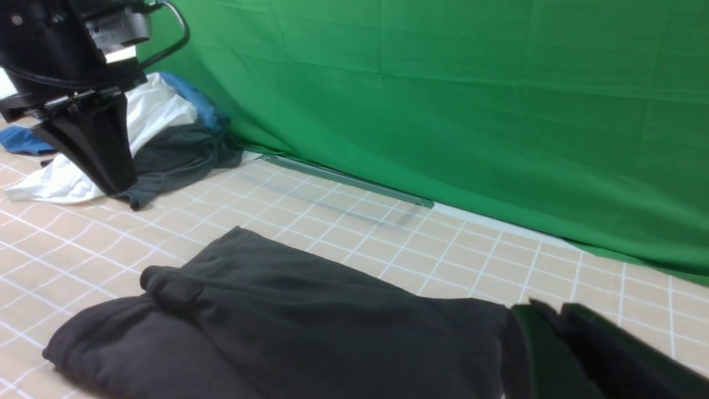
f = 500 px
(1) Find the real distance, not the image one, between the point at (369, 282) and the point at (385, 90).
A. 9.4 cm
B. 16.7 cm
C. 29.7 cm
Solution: C
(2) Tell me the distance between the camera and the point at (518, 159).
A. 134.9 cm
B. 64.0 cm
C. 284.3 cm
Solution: B
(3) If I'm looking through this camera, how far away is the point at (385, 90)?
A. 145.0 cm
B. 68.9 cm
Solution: B
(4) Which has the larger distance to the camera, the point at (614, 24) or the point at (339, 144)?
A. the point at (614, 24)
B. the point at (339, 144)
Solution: B
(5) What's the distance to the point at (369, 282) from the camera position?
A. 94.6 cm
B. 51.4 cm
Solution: B
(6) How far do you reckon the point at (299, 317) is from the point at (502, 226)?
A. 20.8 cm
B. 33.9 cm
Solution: B
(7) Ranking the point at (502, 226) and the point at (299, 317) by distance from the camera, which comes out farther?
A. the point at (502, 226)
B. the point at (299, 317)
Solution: A
